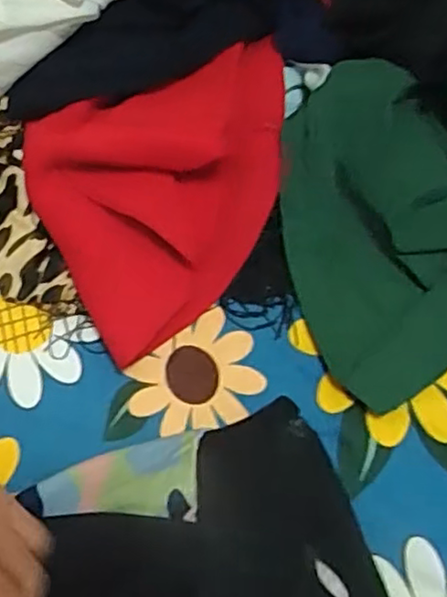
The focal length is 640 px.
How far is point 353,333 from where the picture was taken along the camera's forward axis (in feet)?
1.698

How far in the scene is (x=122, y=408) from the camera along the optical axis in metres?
0.492

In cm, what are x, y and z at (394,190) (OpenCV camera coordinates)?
(12.8, -8.5, 50.7)

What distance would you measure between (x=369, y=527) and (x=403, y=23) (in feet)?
1.184

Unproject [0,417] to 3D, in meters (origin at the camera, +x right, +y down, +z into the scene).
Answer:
(-0.169, 0.087, 0.482)

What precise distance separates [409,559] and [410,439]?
0.077 metres

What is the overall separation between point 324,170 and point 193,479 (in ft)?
0.820

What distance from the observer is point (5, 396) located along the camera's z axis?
487 millimetres

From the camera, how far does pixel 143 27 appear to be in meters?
0.517

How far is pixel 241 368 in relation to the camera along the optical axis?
1.669 ft

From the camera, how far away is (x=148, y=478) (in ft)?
1.456

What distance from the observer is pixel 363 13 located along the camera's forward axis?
481 mm

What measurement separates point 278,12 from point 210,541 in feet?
1.262

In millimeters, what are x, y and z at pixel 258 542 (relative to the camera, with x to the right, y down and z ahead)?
(17, 139, 411)

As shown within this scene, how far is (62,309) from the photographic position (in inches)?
19.84

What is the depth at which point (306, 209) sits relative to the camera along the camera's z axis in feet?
1.723
